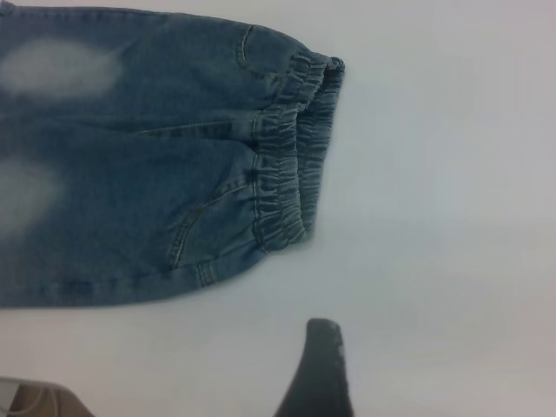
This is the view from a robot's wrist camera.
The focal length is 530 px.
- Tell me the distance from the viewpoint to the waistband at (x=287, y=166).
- about 50.8 centimetres
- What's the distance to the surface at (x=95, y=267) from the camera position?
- about 48.5 centimetres
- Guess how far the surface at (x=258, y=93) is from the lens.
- about 54.7 centimetres
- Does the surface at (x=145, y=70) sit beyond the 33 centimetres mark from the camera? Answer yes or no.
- yes
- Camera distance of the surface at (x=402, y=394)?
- about 39.8 centimetres
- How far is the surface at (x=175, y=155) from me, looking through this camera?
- about 53.0 centimetres
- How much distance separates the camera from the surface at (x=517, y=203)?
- about 46.9 centimetres
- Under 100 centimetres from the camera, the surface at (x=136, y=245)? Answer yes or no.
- yes
